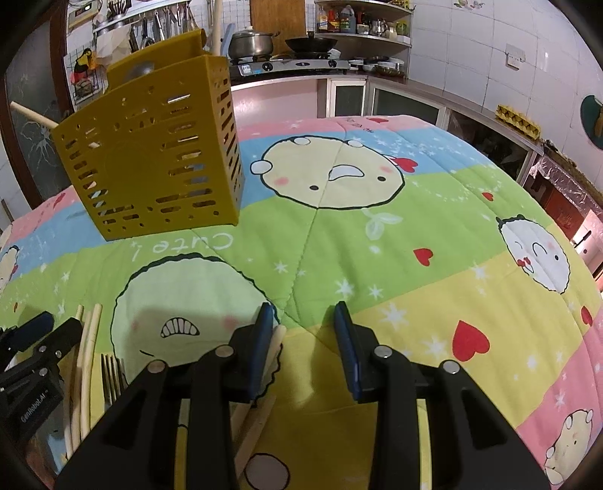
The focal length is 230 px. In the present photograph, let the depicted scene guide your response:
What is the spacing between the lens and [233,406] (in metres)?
0.092

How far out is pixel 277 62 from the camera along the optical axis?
891 mm

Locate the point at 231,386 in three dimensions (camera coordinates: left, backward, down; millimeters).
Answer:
(23, -62, 44)

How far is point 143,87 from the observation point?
0.305ft

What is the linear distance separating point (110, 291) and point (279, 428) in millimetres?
154

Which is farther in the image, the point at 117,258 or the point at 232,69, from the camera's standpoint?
the point at 232,69

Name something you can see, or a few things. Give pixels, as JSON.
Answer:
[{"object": "fork", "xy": [111, 373]}]

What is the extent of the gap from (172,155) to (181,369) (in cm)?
13.5

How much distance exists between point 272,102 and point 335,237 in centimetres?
113.1

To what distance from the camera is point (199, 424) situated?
42 mm

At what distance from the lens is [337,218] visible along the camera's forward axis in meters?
0.172

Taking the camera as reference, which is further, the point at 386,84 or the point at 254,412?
the point at 386,84

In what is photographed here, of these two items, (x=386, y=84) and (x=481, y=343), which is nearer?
(x=481, y=343)

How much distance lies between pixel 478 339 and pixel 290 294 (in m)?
0.119

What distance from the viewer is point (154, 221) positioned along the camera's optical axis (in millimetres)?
170

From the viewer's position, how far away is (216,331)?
0.388 feet

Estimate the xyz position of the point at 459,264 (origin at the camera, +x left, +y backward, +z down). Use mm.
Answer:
(-110, -136, 12)

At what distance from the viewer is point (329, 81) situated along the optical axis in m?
1.044
